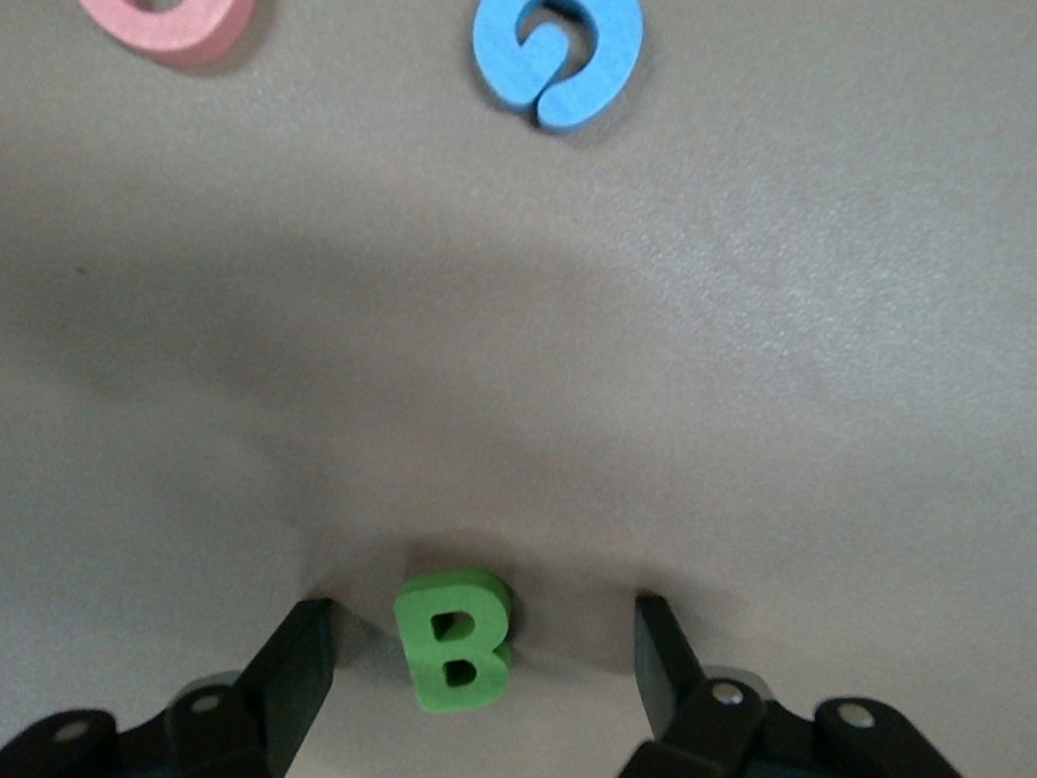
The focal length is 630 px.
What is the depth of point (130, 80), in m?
0.127
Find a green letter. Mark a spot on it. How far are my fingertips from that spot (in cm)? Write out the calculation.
Where the fingertips would meet: at (481, 619), depth ≈ 16.4 cm
Green letter: at (451, 615), depth ≈ 14.3 cm
Forward = object depth − fingertip depth = 14.3 − 16.4 = -2.1 cm
Right of the fingertips ≈ -0.5 cm
Down from the fingertips ≈ -0.9 cm
Straight-line distance = √(forward² + right² + down²) = √((-2.1)² + (-0.5)² + (-0.9)²) = 2.3 cm
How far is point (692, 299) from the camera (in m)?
0.133
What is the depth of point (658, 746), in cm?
8.8
